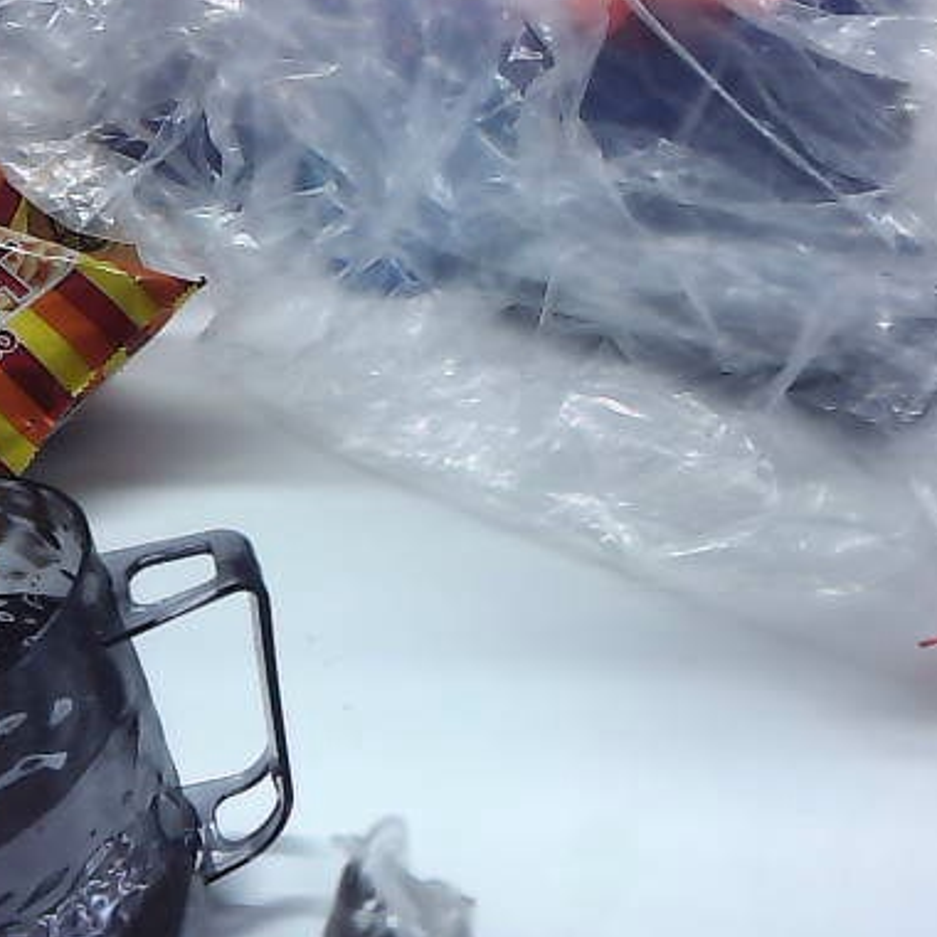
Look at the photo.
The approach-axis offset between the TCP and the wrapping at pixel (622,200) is 286 mm.
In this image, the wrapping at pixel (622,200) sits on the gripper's right.
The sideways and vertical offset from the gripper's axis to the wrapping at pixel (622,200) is 82 mm to the right and 44 mm down.
